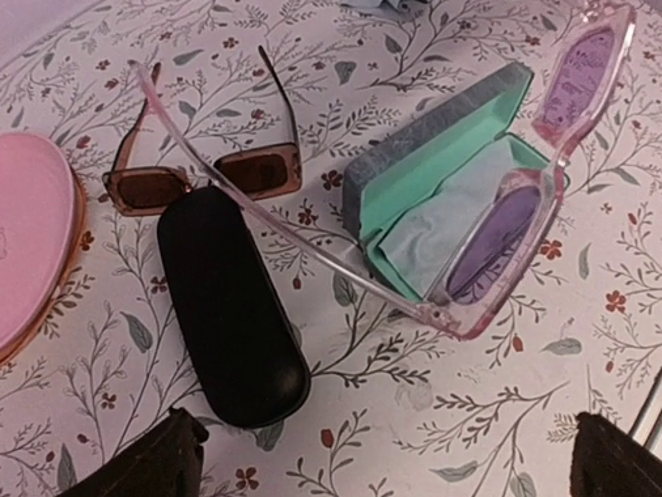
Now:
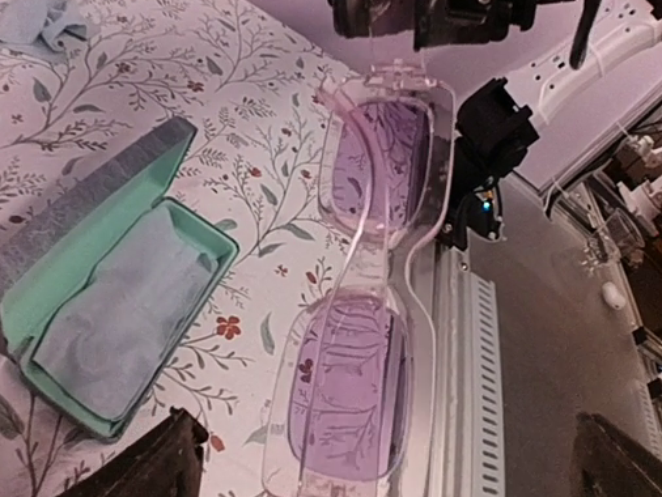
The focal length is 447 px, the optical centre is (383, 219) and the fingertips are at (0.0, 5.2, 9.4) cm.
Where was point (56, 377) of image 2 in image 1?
[395, 264]
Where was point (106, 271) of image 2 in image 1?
[452, 186]
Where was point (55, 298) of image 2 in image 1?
[406, 201]
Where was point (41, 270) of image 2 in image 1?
[398, 175]
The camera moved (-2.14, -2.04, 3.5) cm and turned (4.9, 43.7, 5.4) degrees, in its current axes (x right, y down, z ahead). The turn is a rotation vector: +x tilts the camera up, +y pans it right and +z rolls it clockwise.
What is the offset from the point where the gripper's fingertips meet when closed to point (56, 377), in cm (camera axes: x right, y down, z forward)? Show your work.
Same point in image 1: (395, 264)
Lens distortion: too large to triangulate
Depth ≈ 17.7 cm
Right of the camera ≈ -16.7 cm
Down from the camera ≈ 8.1 cm
From the fingertips = (right, down, depth) − fingertips = (-16.7, 8.1, 17.7) − (0.0, 5.2, 9.4) = (-16.7, 2.9, 8.3) cm
Between the fingers? no
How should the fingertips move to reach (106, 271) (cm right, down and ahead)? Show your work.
Same point in image 1: (452, 186)
Lens distortion: too large to triangulate
Depth ≈ 21.6 cm
Right of the camera ≈ -15.5 cm
Down from the camera ≈ 2.9 cm
From the fingertips = (right, down, depth) − fingertips = (-15.5, 2.9, 21.6) − (0.0, 5.2, 9.4) = (-15.5, -2.3, 12.2) cm
Between the fingers? no
